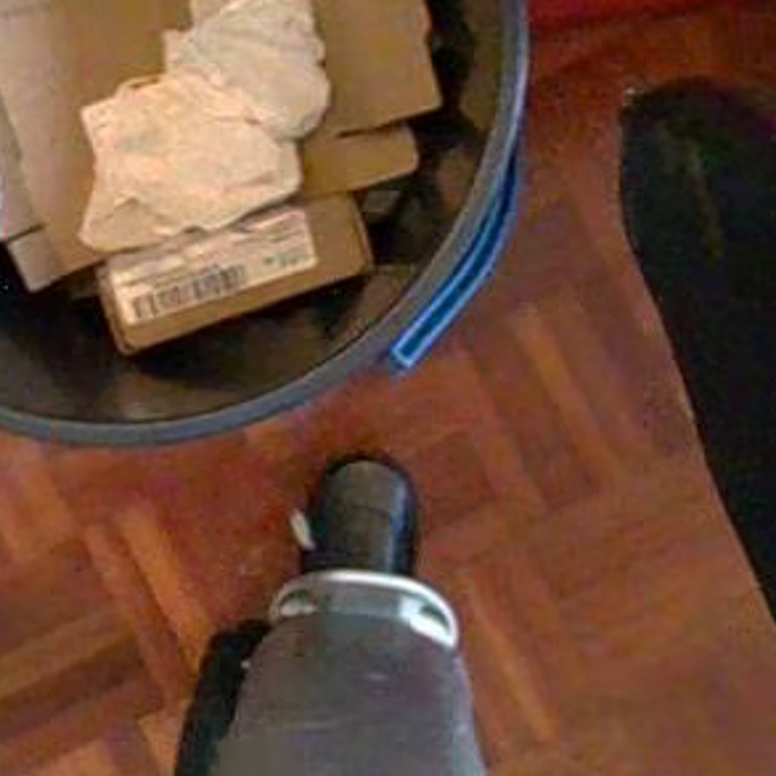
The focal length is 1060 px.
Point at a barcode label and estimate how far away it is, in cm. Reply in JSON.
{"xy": [189, 274], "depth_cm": 48.9}
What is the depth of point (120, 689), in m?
0.667
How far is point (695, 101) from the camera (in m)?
0.087
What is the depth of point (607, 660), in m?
0.655
